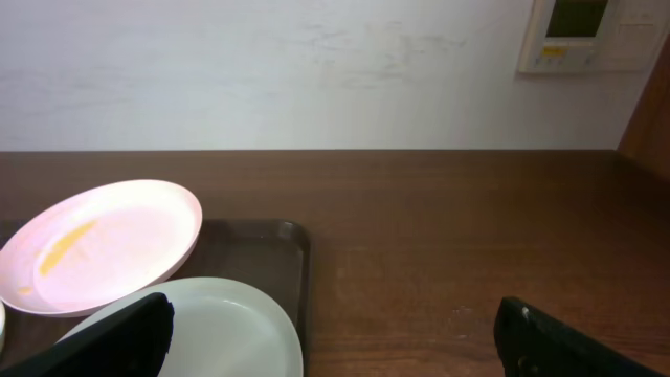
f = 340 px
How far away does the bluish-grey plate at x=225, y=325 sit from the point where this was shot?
The distance between the lens and the bluish-grey plate at x=225, y=325 is 11.2 in.
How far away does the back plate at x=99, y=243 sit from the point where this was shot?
The distance between the lens and the back plate at x=99, y=243 is 14.7 in.
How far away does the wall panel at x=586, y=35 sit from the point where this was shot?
The distance between the lens and the wall panel at x=586, y=35 is 21.3 in.
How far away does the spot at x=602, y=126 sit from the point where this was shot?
The distance between the lens and the spot at x=602, y=126 is 24.5 in.
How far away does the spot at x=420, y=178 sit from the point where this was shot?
The distance between the lens and the spot at x=420, y=178 is 20.9 in.
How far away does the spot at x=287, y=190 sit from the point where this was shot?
The distance between the lens and the spot at x=287, y=190 is 19.4 in.
